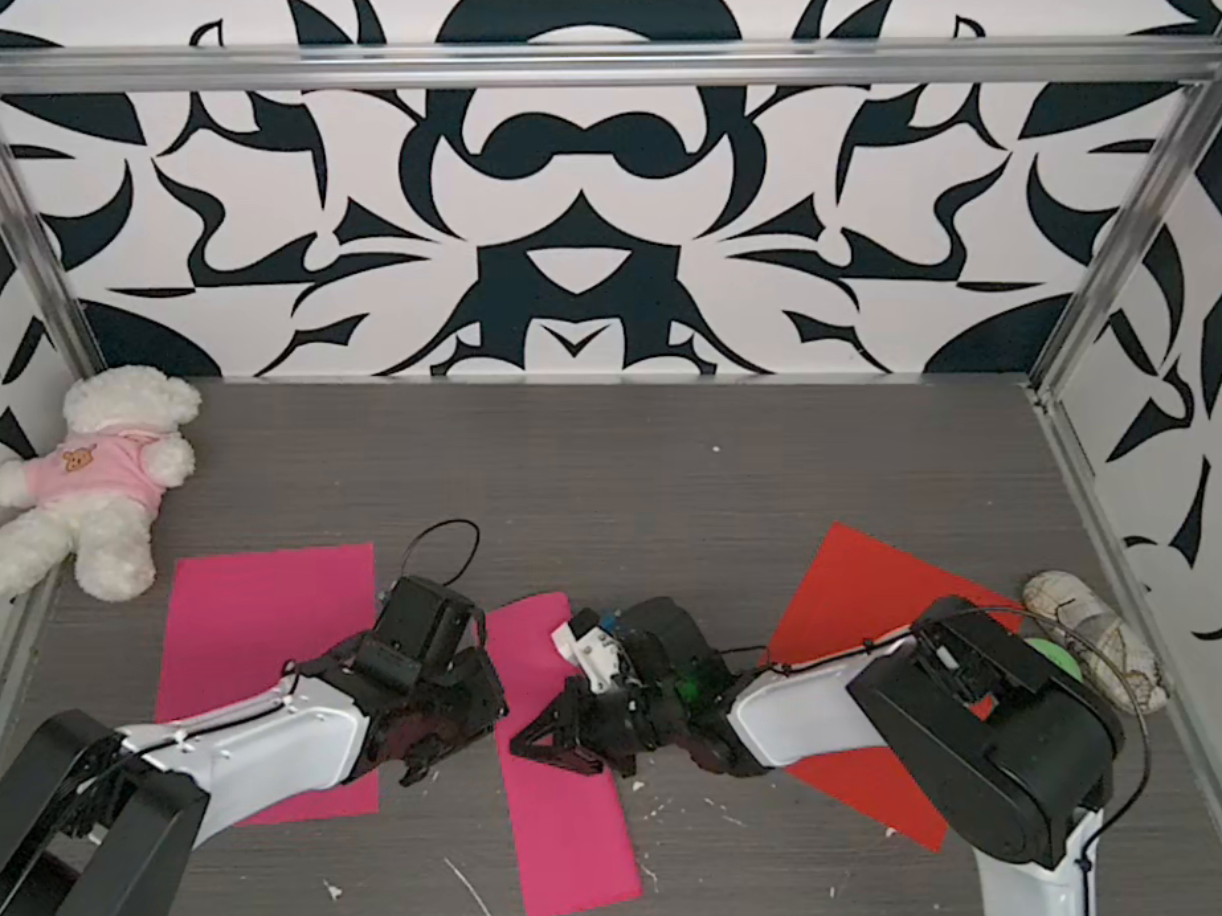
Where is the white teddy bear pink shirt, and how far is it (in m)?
(93, 502), 1.015 m
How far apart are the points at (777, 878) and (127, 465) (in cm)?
74.6
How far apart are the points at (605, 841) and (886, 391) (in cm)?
69.0
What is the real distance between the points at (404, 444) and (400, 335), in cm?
13.5
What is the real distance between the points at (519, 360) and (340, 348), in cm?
22.1
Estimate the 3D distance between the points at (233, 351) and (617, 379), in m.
0.481
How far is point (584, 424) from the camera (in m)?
1.240
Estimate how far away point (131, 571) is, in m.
0.946
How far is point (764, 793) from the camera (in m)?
0.908
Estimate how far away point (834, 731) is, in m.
0.642
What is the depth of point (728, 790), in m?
0.912
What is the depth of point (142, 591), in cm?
96.1
